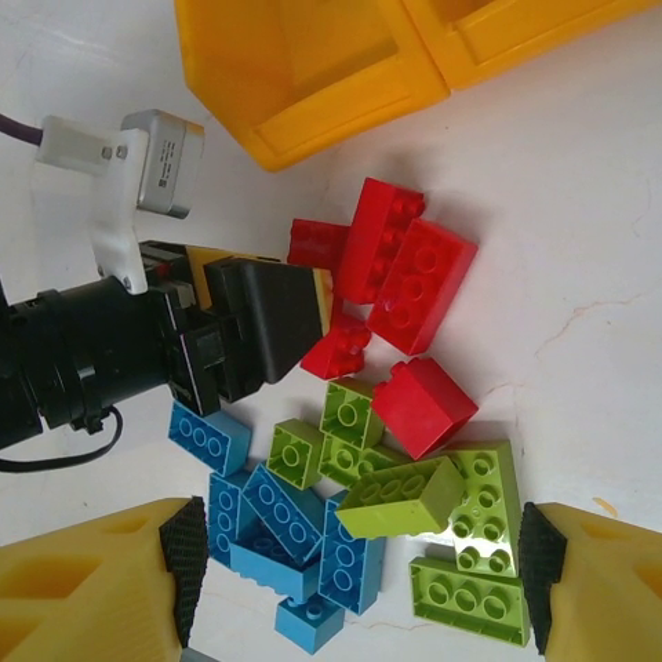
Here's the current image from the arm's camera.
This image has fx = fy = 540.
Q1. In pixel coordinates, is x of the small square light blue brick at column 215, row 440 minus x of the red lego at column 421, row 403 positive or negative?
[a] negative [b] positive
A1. a

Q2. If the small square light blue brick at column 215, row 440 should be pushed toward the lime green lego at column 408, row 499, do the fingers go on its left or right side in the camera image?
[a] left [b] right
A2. a

